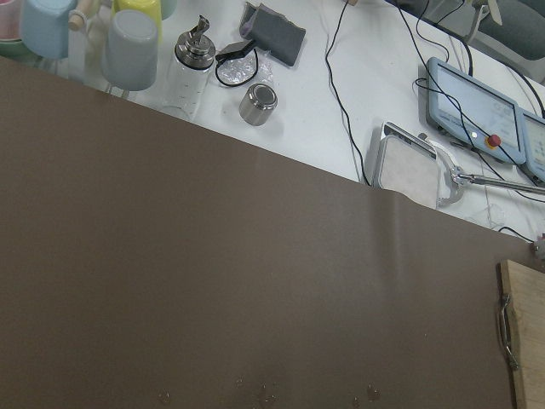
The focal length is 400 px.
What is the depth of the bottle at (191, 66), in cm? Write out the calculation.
True size ≈ 5.0 cm
Opposite edges: (171, 60), (208, 72)
Apparent size = √((208 - 171)² + (72 - 60)²) = 39 px
Distance = focal length × true size / apparent size = 400 × 5.0 / 39 = 51.3 cm
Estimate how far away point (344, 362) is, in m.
0.489
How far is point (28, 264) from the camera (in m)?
0.392
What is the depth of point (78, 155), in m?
0.455
